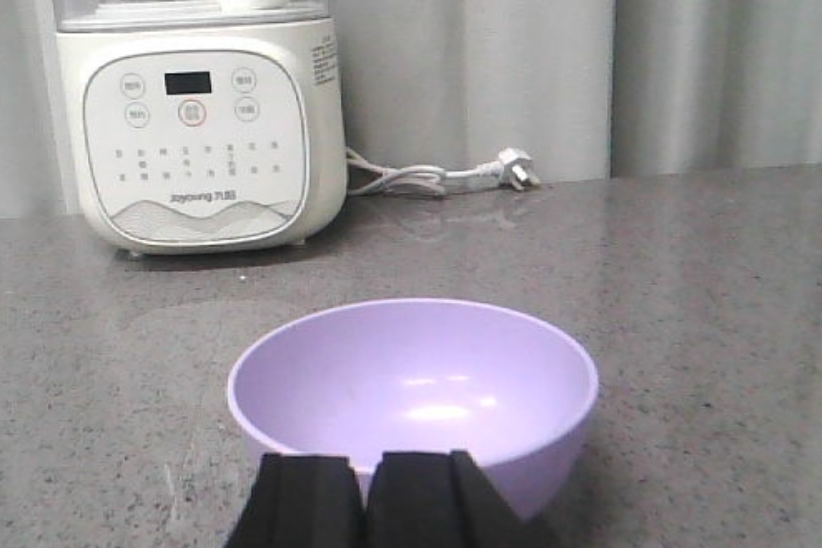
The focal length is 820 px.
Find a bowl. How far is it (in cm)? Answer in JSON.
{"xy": [358, 382], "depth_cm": 35.1}
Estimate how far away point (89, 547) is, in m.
0.310
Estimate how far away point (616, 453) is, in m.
0.347
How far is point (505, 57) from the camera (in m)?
0.746
